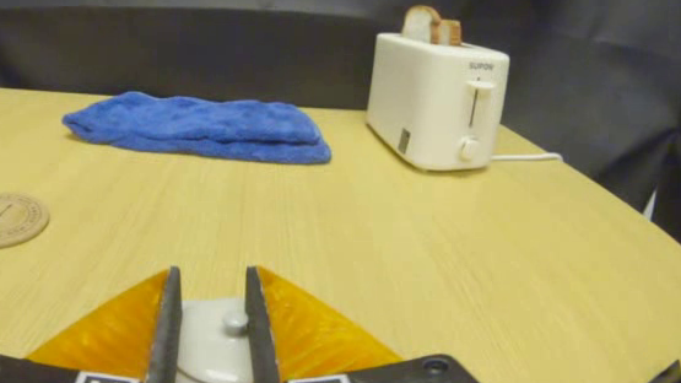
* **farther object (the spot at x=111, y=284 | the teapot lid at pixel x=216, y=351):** the spot at x=111, y=284
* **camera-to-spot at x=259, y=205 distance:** 0.371 metres
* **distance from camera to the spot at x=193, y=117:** 0.508 metres
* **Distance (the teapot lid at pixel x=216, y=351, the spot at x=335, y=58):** 0.604 metres
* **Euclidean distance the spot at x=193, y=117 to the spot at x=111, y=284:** 0.344 metres
